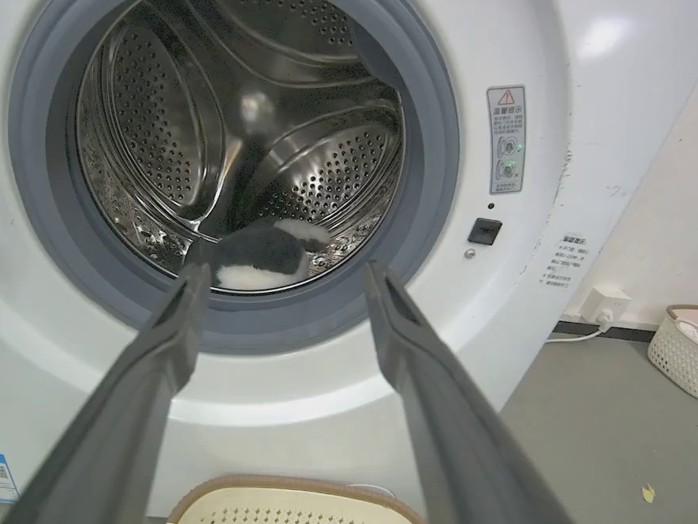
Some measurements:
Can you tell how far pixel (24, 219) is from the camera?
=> 10.6 inches or so.
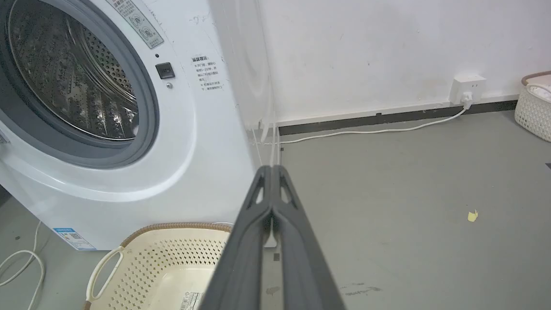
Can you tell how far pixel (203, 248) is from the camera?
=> 21.8 inches or so.
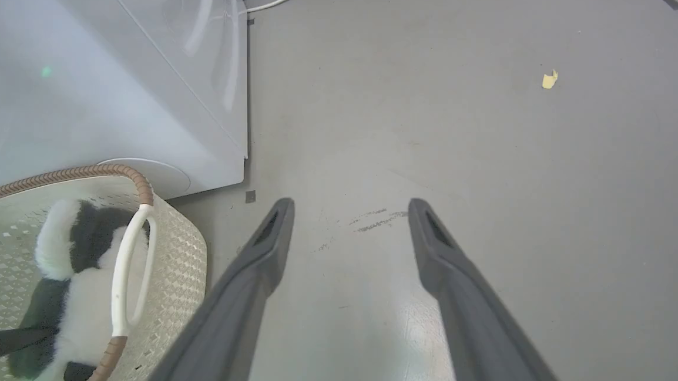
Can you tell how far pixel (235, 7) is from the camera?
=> 22.7 inches or so.
